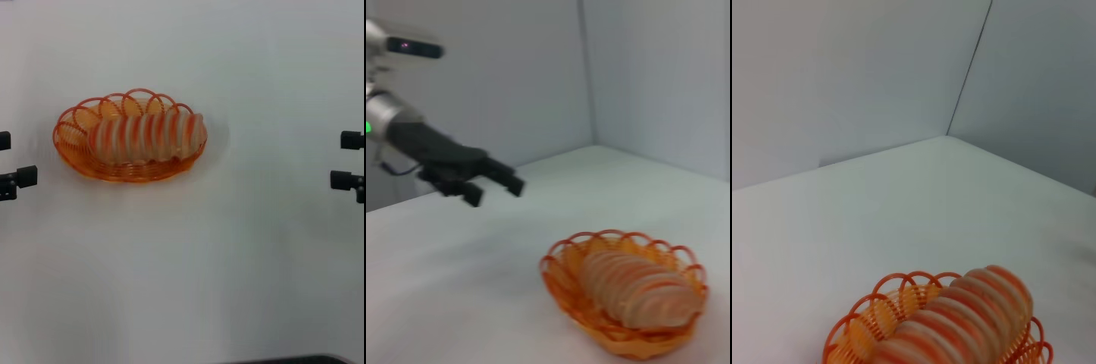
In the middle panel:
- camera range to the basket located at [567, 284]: 457 mm
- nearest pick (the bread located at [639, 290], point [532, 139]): the bread located at [639, 290]
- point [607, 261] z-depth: 415 mm
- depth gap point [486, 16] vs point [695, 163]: 129 mm
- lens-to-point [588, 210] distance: 684 mm
